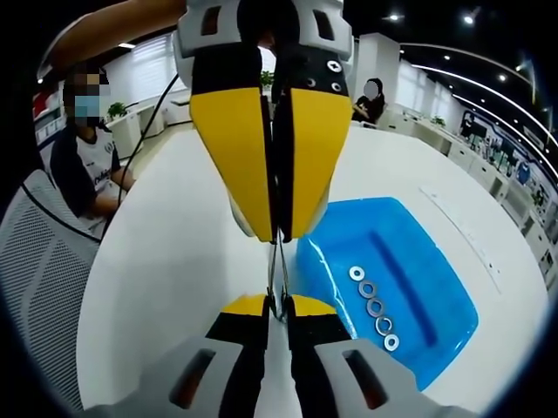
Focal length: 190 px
1. Which is the far one, the spot at pixel (x=378, y=342) or the blue container at (x=426, y=262)?
the blue container at (x=426, y=262)
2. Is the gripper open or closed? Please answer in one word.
Closed
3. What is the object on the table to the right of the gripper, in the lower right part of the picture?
A blue plastic container
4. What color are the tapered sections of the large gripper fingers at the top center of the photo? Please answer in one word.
Yellow
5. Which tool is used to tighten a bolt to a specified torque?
A torque wrench
6. closest to cam between the spot at pixel (x=437, y=218) and the spot at pixel (x=203, y=278)?
the spot at pixel (x=203, y=278)
